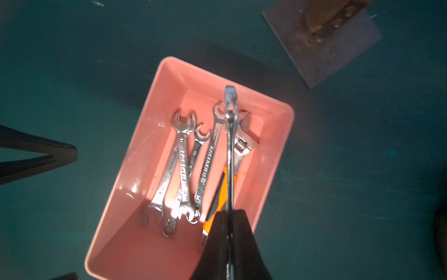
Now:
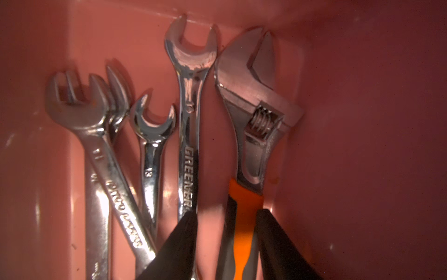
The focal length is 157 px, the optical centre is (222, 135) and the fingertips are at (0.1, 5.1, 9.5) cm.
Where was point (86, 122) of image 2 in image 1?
[181, 129]
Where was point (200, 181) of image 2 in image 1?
[212, 162]
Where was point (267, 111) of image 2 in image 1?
[243, 141]
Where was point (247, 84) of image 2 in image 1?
[238, 129]
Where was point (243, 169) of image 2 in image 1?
[230, 161]
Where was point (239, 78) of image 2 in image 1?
[235, 126]
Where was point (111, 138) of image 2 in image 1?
[186, 136]
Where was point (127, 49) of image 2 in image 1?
[199, 107]
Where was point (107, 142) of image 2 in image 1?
[185, 137]
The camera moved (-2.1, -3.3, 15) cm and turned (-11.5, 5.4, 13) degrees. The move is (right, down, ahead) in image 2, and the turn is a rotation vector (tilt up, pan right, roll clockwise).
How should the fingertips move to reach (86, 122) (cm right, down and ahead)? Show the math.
In image 1: (181, 129)
Lens distortion: small
Corrected for the turn = (181, 129) rotated by (11.5, -5.4, -13) degrees = (160, 108)
Disparity in x = 160 - 86 = 74 px
Pixels from centre = 160 - 222 = -62 px
Depth = (focal length · move right - pixels from centre · move ahead) / disparity = (157 · (-2.1) - (-62) · 15) / 74 = (-329.7 - (-930)) / 74 = 600.3 / 74 = 8.1 cm
Right of the camera = (x - centre x) · depth / focal length = (86 - 222) · 8.1 / 157 = -7.0 cm
Down from the camera = (y - centre y) · depth / focal length = (122 - 135) · 8.1 / 157 = -0.7 cm
From the fingertips = (right, down, depth) - fingertips = (-7.0, -0.7, 8.1) - (0.1, 5.1, 9.5) = (-7.1, -5.8, -1.4) cm
Would closing now pinch that exact spot? no
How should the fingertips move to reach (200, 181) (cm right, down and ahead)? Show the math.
In image 1: (212, 162)
Lens distortion: small
Corrected for the turn = (212, 162) rotated by (11.5, -5.4, -13) degrees = (200, 134)
Disparity in y = 134 - 181 = -47 px
Pixels from centre = 134 - 135 = -1 px
Depth = (focal length · move down - pixels from centre · move ahead) / disparity = (157 · (-3.3) - (-1) · 15) / (-47) = (-518.1 - (-15)) / (-47) = -503.1 / (-47) = 10.7 cm
Right of the camera ≈ -1.5 cm
Down from the camera ≈ 2.9 cm
From the fingertips = (right, down, depth) - fingertips = (-1.5, 2.9, 10.7) - (0.1, 5.1, 9.5) = (-1.6, -2.2, 1.2) cm
Would closing now pinch that exact spot? no
